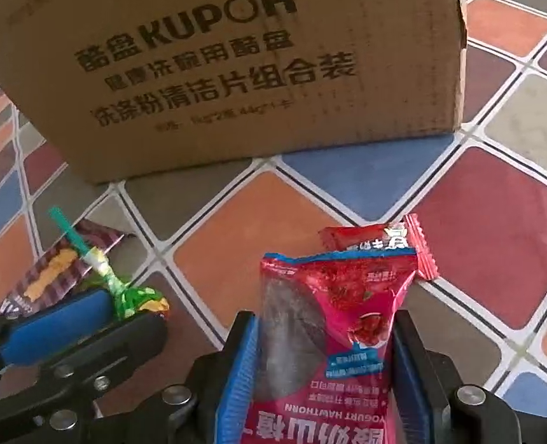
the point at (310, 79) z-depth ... 15.4 centimeters
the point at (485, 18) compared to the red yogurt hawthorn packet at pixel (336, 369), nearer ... The red yogurt hawthorn packet at pixel (336, 369)
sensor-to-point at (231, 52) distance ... 14.5 centimeters
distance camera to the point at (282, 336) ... 10.7 centimeters
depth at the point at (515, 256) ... 13.2 centimeters
